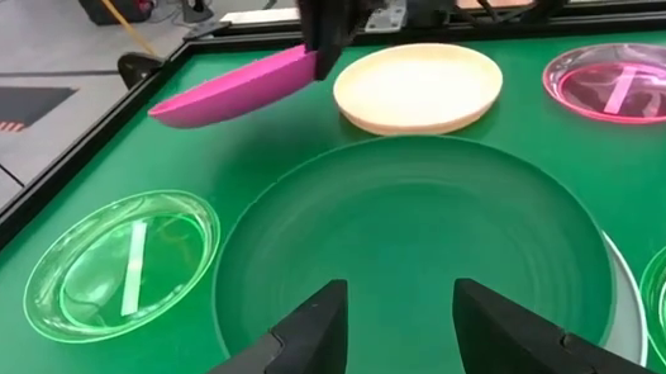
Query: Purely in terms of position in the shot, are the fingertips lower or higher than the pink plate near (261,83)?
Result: Lower.
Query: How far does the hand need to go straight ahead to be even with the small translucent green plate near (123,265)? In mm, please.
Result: Approx. 217 millimeters.
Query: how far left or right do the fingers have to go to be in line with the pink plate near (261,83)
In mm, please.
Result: Left by 95 millimeters.
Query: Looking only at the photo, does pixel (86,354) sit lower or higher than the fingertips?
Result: Lower.
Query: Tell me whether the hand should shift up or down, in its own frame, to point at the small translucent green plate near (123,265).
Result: Down.
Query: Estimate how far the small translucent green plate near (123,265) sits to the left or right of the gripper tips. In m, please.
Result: Left by 0.212 meters.
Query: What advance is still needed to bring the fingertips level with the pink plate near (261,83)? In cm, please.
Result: Approx. 27.0 centimeters.
